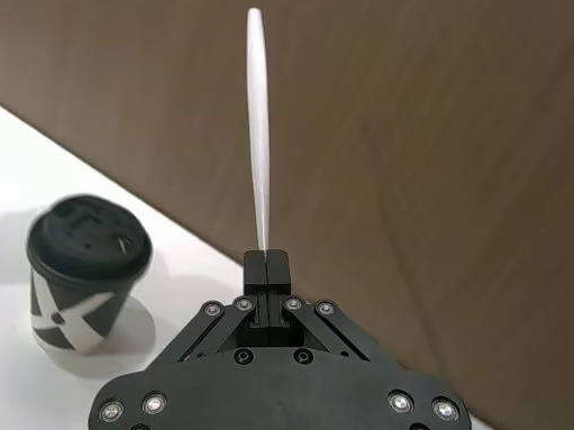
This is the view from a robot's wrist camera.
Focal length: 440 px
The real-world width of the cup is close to three inches.
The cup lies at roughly eleven inches from the camera.
